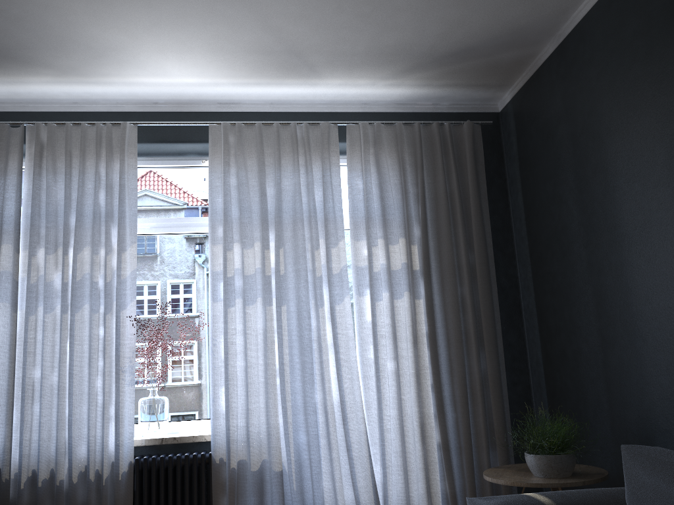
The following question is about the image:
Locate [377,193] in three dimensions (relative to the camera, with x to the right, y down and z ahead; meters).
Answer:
(0.26, -0.45, 3.81)

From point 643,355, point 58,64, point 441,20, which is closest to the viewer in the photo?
point 643,355

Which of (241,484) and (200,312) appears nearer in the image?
(241,484)

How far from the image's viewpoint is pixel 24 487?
318 cm

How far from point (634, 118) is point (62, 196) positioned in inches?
126

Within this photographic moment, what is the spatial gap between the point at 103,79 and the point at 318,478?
272cm

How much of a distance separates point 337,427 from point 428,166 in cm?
178

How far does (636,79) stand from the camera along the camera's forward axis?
270cm

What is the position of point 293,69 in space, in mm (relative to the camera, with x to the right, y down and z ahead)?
(-269, -1182, 3581)

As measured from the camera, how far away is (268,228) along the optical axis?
363 centimetres

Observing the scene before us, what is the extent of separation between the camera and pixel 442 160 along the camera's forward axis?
3857 millimetres

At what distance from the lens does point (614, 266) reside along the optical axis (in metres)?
2.91

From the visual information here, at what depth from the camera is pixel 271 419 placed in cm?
340

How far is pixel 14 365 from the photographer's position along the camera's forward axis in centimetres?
331

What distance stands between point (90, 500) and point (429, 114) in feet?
10.6

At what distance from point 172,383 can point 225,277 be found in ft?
2.75

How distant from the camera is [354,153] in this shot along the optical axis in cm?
384

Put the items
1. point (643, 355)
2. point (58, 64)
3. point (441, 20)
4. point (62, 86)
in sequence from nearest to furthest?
point (643, 355), point (441, 20), point (58, 64), point (62, 86)

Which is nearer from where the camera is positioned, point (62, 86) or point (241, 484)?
point (241, 484)

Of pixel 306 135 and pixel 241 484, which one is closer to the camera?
pixel 241 484

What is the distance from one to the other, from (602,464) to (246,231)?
239 centimetres

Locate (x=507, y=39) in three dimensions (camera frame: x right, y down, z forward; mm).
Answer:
(988, -1291, 3390)

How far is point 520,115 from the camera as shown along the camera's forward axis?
389cm
